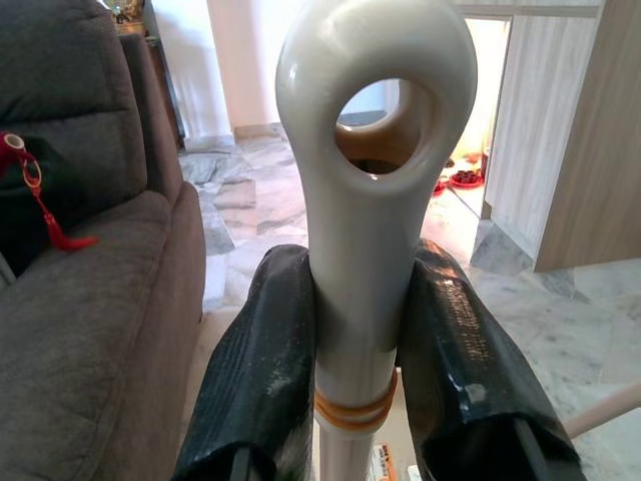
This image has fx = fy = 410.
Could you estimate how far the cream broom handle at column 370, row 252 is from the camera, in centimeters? 7.0
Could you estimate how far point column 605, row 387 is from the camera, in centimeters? 105.5
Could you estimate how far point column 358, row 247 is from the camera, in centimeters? 6.9
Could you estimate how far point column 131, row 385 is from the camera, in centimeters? 54.4
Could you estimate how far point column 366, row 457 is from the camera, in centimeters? 12.9
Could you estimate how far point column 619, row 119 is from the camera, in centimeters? 119.6
